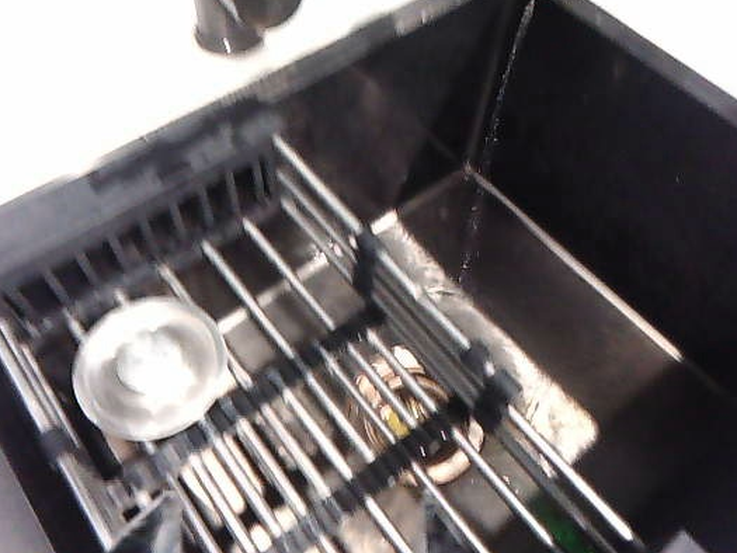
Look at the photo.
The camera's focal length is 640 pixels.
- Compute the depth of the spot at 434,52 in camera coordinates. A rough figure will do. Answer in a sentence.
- The range from the camera to the spot at 434,52 is 19 in.
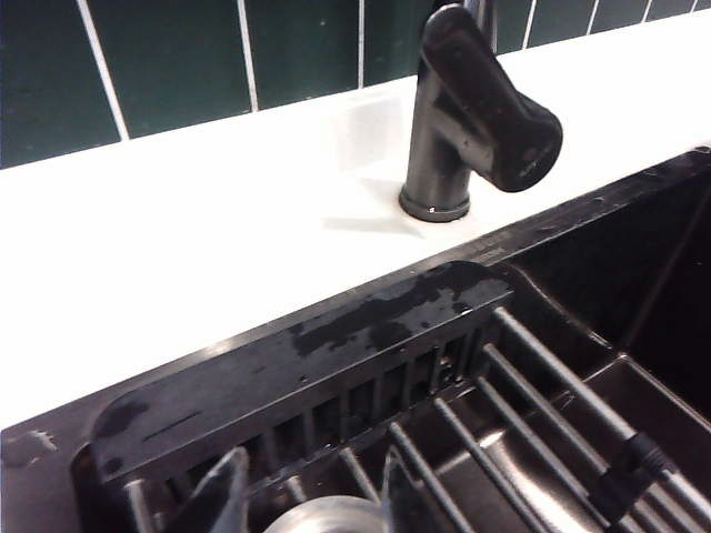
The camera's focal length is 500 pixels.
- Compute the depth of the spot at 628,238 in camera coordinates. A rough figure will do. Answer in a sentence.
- The range from the camera to the spot at 628,238 is 14 in.
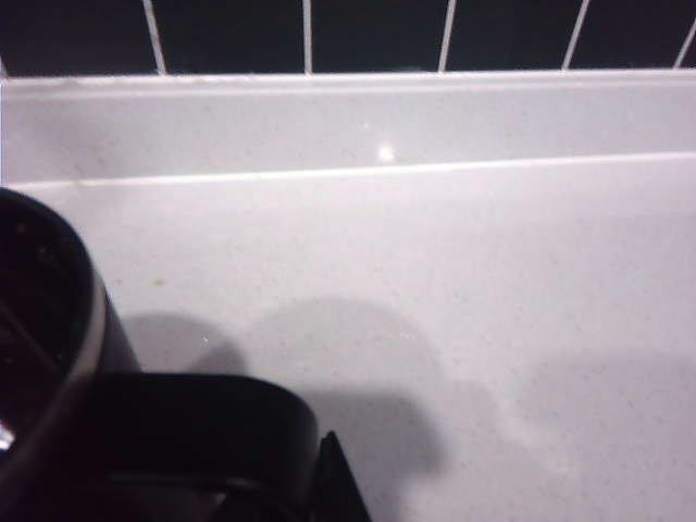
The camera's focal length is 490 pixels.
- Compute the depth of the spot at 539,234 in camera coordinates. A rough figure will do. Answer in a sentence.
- The range from the camera to the spot at 539,234 is 11 in.
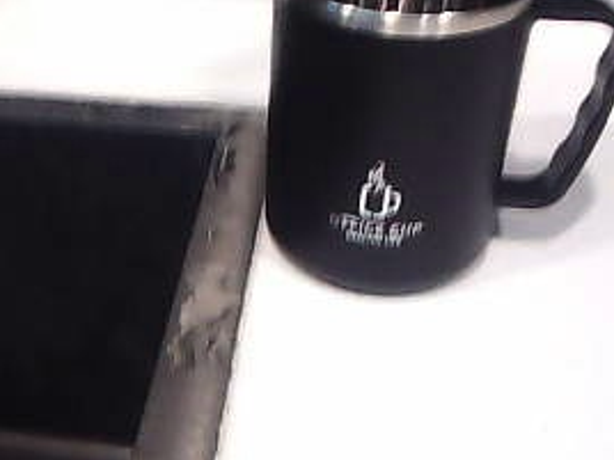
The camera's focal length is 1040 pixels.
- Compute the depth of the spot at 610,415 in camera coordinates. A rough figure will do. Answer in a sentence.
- The range from the camera to the spot at 610,415 is 13 in.
